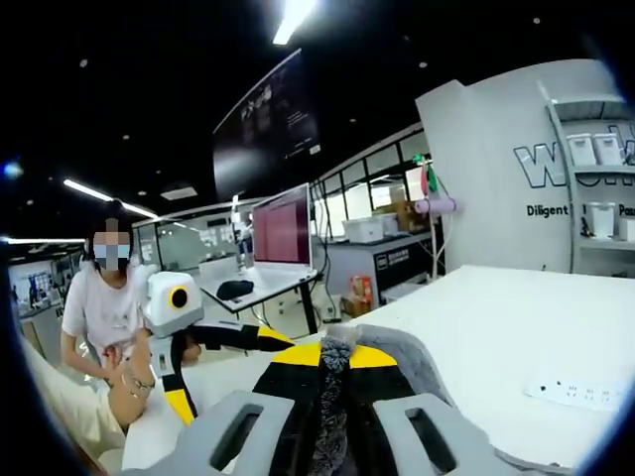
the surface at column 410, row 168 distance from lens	132.7 in
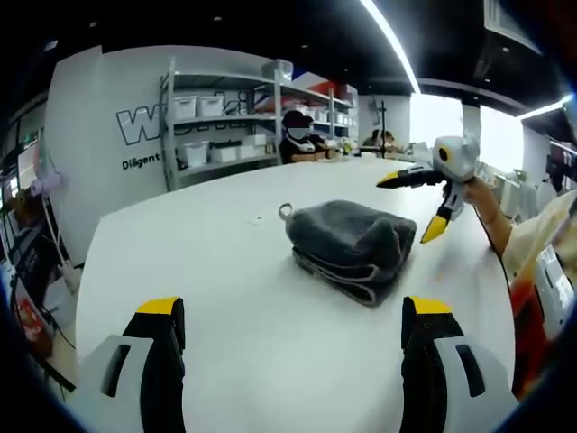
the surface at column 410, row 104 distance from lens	171.1 in
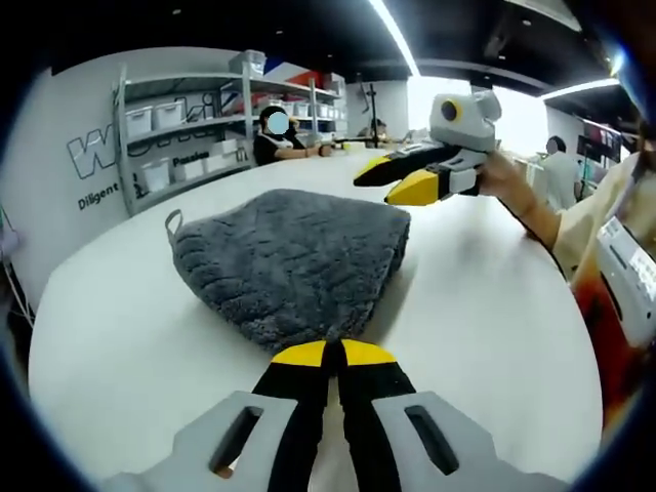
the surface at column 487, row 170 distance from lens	7.9 in
